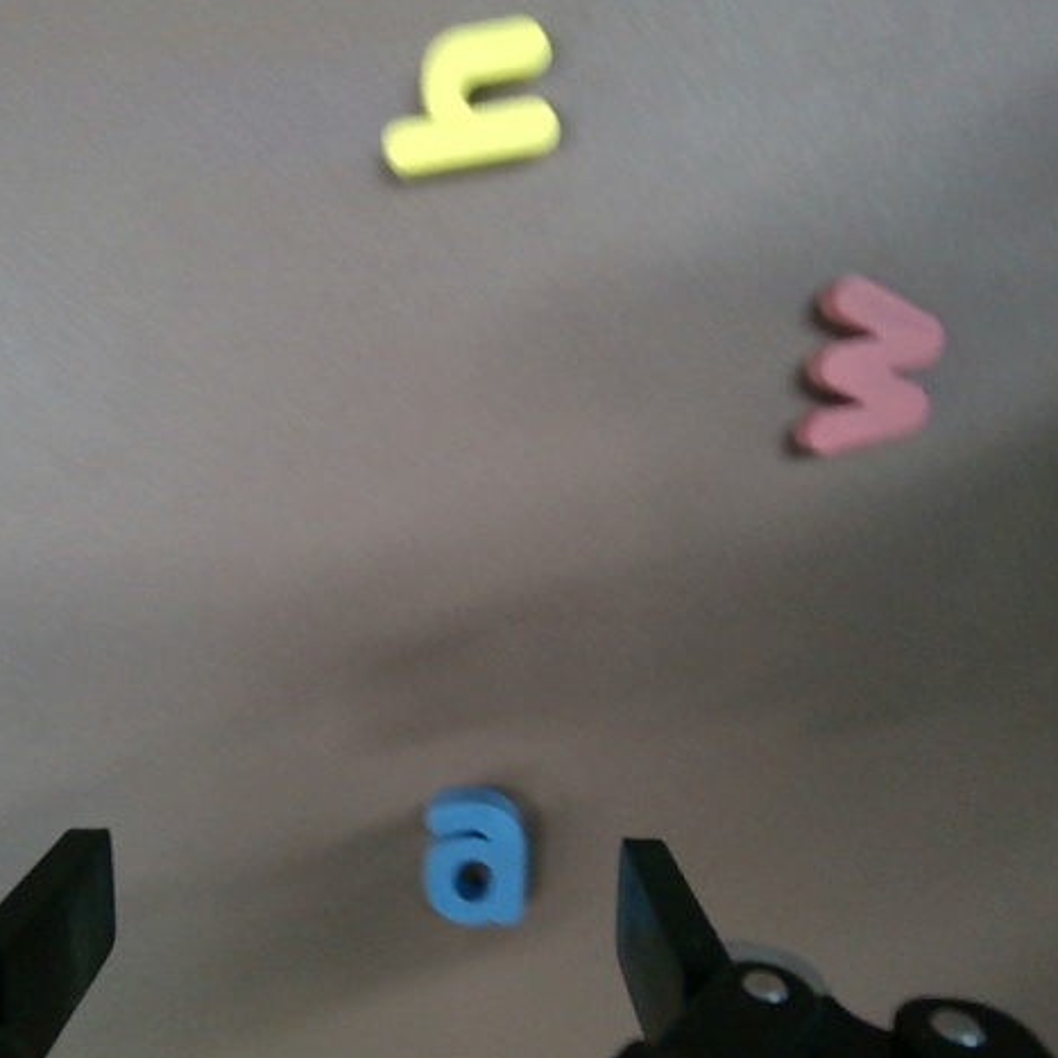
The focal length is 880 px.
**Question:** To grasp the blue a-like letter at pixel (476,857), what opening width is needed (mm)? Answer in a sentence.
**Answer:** The estimated width of the blue a-like letter at pixel (476,857) is 24 mm.

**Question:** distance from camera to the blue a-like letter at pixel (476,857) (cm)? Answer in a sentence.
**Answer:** In this image, the depth of the blue a-like letter at pixel (476,857) is roughly 21.0 cm.

